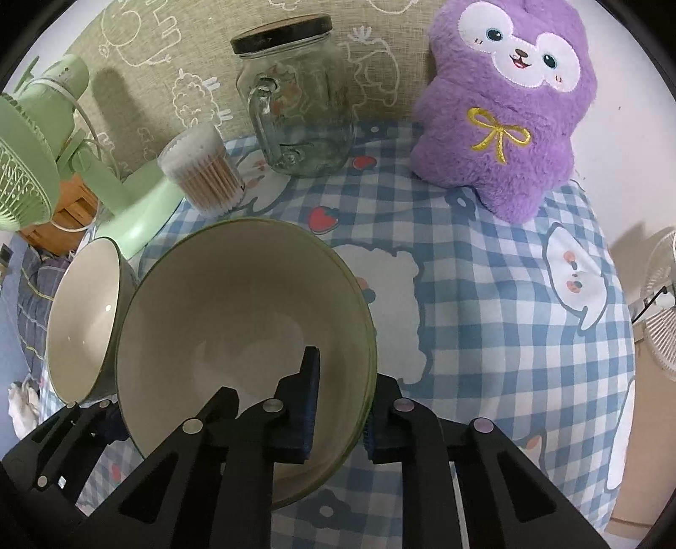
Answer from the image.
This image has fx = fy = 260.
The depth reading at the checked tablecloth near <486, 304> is 140mm.
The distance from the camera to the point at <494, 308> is 138mm.
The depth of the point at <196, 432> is 60mm.
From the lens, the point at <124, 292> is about 115mm away.
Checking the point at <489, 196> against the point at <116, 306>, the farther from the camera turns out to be the point at <489, 196>.
